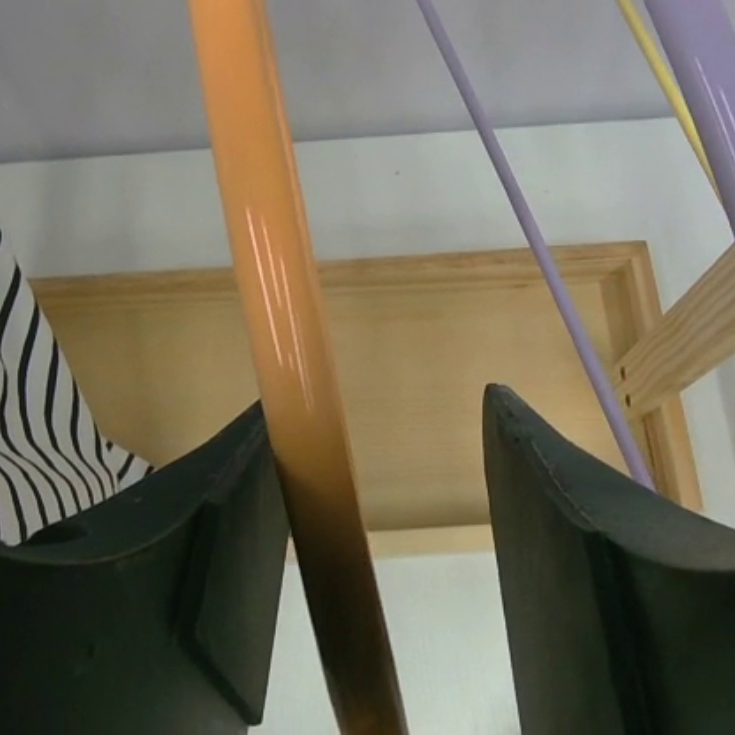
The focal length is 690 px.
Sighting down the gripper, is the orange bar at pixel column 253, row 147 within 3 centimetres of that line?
No
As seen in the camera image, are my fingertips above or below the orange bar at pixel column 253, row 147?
Below
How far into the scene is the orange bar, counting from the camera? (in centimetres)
~10.8 centimetres
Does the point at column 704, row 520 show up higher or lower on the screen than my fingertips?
Lower
